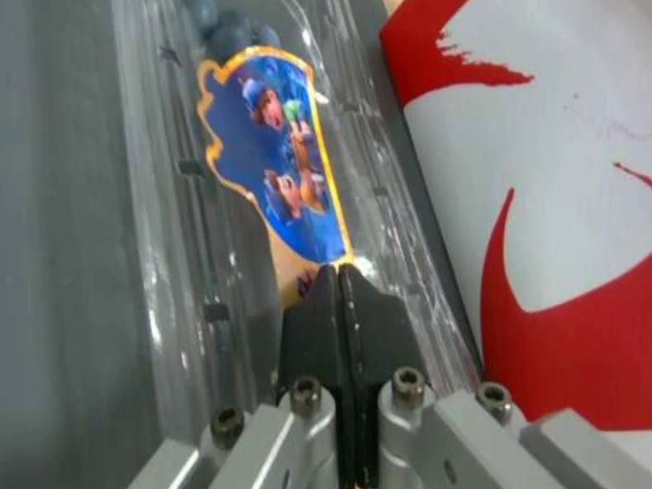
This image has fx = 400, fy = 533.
Q1. Give the range difference of the surface at (243,154) relative to the surface at (108,269).
A1. About 0.044 metres further away.

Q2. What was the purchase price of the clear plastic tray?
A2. The photo cannot show that.

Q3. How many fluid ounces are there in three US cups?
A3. Three US cups are equal to 24 US fluid ounces.

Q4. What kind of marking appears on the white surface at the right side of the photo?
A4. The white surface bears bold red shapes, some of which have rough, brushstroke-like edges.

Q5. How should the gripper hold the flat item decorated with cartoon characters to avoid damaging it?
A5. Gently, without bending it.

